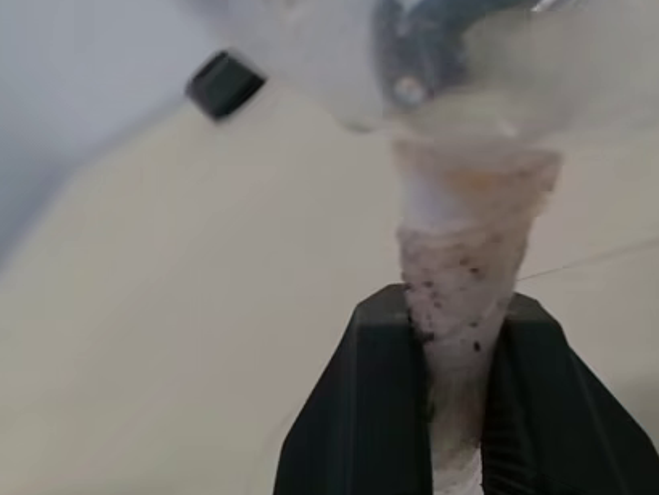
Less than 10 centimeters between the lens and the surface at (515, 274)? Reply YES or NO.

YES

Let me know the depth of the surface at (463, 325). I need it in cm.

roughly 7.0 centimeters

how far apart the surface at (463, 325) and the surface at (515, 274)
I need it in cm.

roughly 0.8 centimeters

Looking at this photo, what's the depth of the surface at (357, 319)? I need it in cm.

roughly 7.7 centimeters

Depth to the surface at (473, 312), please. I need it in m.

roughly 0.070 meters

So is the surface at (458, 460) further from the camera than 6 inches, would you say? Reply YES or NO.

NO

